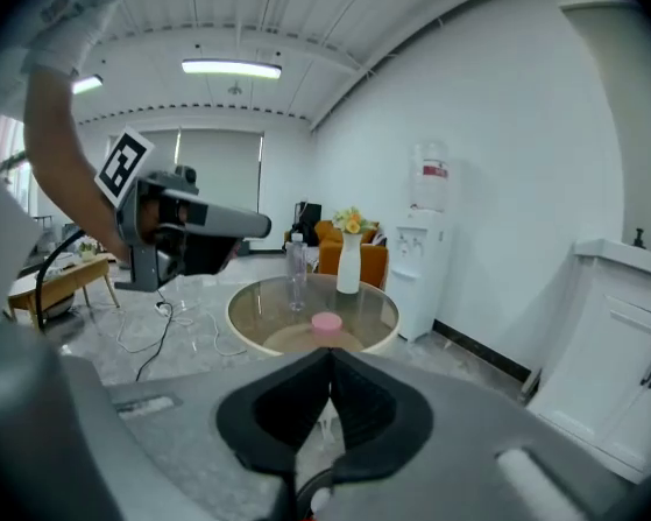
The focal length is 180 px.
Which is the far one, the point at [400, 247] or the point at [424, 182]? the point at [400, 247]
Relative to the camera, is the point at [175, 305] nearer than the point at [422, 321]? no
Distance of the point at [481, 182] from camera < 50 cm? no
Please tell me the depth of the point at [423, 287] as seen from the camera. 99.4 cm
